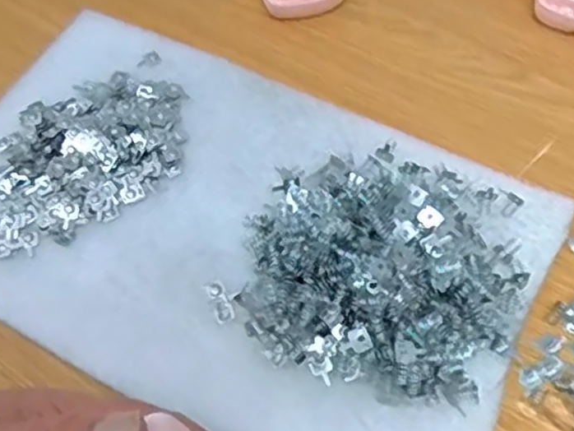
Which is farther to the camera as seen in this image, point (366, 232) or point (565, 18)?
point (565, 18)

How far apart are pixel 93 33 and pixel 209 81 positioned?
0.080 metres

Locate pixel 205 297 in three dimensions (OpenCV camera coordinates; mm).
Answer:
(-40, 39, 313)

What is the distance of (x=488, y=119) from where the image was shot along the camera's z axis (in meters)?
0.376

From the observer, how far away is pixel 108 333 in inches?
12.23

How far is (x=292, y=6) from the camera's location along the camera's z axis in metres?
0.401

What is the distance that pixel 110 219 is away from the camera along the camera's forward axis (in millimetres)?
334

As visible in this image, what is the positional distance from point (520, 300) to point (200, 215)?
158mm

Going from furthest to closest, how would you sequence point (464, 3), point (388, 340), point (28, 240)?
1. point (464, 3)
2. point (28, 240)
3. point (388, 340)

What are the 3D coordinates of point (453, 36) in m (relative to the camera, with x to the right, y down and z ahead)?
(0.102, -0.110, 0.401)

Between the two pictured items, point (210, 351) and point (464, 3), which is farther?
point (464, 3)

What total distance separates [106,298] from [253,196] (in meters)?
0.091

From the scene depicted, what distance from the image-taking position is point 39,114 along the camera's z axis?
0.359 m

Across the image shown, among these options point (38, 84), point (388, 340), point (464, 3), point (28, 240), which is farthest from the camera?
point (464, 3)

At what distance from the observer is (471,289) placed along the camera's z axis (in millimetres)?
302

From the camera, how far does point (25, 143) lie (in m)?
0.348

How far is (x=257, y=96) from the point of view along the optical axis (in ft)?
1.212

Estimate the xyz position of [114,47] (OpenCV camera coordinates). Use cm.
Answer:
(-10.4, -10.2, 37.9)

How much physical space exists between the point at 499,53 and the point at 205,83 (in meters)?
0.178

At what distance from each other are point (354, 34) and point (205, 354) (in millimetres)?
214

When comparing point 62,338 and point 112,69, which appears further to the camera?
point 112,69

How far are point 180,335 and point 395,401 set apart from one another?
101 millimetres

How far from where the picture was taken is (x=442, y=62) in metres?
0.389
